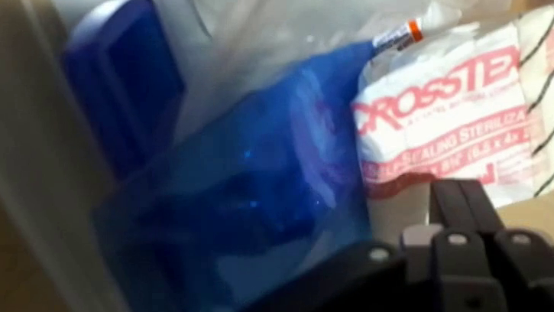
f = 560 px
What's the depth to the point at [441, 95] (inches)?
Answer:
Roughly 6.2 inches.
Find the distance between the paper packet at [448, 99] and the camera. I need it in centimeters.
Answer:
15.9 centimeters from the camera.
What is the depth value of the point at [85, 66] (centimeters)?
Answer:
It's 13.3 centimeters away.
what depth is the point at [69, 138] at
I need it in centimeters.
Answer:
Approximately 15.6 centimeters.
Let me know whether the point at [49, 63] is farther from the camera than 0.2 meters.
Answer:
No.
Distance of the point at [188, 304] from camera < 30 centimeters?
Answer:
Yes.
